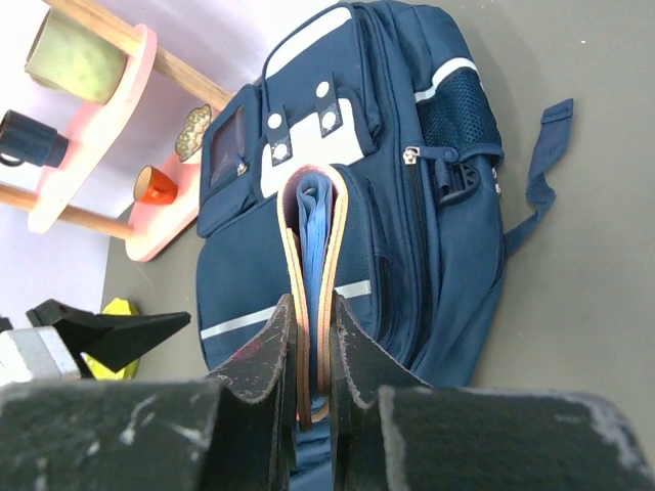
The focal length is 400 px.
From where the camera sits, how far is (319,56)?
14.88 inches

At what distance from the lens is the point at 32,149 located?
0.590 meters

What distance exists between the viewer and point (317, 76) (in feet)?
1.219

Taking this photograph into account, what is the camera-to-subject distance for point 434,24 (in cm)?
33.8

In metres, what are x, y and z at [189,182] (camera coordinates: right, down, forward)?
(-0.230, -0.111, 0.668)

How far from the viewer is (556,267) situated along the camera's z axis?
287 millimetres

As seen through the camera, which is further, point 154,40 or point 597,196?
point 154,40

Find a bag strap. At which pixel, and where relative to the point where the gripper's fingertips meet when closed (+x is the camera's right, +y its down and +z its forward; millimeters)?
(537, 174), offset (168, -78, 162)

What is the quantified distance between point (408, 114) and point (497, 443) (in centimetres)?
31.2

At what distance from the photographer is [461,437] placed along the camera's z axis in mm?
31

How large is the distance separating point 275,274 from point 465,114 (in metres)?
0.198

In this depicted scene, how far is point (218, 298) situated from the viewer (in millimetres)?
404

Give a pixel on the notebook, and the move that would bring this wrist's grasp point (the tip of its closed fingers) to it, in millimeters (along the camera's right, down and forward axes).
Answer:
(318,235), offset (1, -24, -28)

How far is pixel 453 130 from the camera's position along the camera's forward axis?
0.997 feet

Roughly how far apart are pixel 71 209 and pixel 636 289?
0.807 meters

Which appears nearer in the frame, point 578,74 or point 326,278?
point 326,278

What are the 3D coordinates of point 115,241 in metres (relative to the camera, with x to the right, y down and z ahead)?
(-0.491, -0.016, 0.921)

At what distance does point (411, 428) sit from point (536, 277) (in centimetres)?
30.0

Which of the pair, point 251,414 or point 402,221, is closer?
point 251,414
